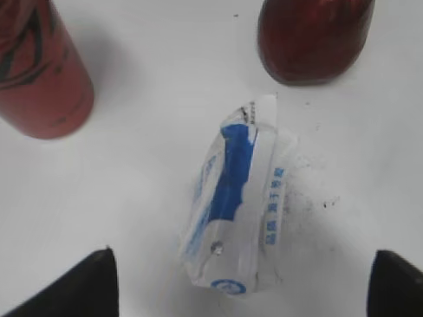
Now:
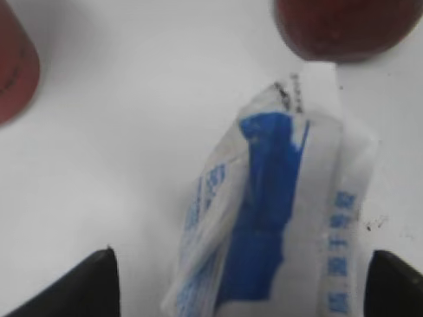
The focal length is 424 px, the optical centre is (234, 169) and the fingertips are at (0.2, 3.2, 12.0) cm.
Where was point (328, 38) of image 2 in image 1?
[293, 70]
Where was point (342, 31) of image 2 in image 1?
[302, 65]
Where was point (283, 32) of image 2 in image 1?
[265, 65]
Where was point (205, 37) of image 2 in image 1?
[208, 69]
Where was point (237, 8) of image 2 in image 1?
[232, 47]
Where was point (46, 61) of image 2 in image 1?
[98, 88]
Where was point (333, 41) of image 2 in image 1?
[297, 71]
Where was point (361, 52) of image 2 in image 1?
[319, 78]
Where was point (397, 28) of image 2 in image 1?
[342, 61]
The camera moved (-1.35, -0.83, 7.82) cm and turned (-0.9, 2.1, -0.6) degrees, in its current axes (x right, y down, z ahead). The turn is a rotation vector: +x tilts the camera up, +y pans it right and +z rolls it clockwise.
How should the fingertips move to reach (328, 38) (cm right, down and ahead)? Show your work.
Same point in image 1: (293, 70)
Lens distortion: small
With the camera's turn undone = (293, 70) rotated by (0.9, -2.1, 0.6) degrees = (278, 64)
Disparity in x = 278 - 328 = -50 px
Pixels from centre = 278 - 234 = 44 px
Depth = (focal length × move right - pixels from centre × move ahead) / disparity = (424 × (-1.35) - 44 × 7.82) / (-50) = (-572.4 - 344.08) / (-50) = -916.48 / (-50) = 18.3 cm
Right of the camera = (x - centre x) × depth / focal length = (328 - 234) × 18.3 / 424 = 4.1 cm
Down from the camera = (y - centre y) × depth / focal length = (38 - 169) × 18.3 / 424 = -5.7 cm
Offset = (right, down, depth) - fingertips = (4.1, -5.7, 18.3) - (0.2, 3.2, 12.0) = (3.9, -8.9, 6.3) cm
Between the fingers? no
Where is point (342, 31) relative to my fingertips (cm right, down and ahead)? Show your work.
Same point in image 1: (302, 65)
Lens distortion: small
With the camera's turn undone = (302, 65) rotated by (0.9, -2.1, 0.6) degrees = (287, 59)
Disparity in x = 287 - 342 = -55 px
Pixels from centre = 287 - 234 = 53 px
Depth = (focal length × move right - pixels from centre × move ahead) / disparity = (424 × (-1.35) - 53 × 7.82) / (-55) = (-572.4 - 414.46) / (-55) = -986.86 / (-55) = 17.9 cm
Right of the camera = (x - centre x) × depth / focal length = (342 - 234) × 17.9 / 424 = 4.6 cm
Down from the camera = (y - centre y) × depth / focal length = (31 - 169) × 17.9 / 424 = -5.8 cm
Offset = (right, down, depth) - fingertips = (4.6, -5.8, 17.9) - (0.2, 3.2, 12.0) = (4.4, -9.0, 5.9) cm
Between the fingers? no
